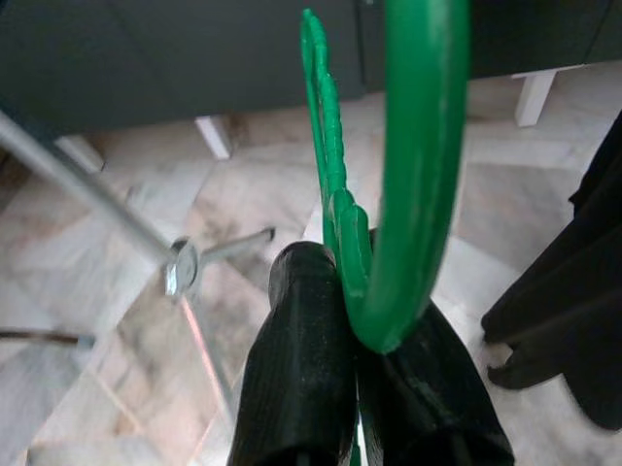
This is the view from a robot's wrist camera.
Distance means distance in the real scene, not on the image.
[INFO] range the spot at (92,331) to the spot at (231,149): 57.3cm
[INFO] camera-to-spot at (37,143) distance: 32.3cm
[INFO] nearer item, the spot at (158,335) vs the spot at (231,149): the spot at (158,335)
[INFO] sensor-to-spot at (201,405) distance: 76.7cm
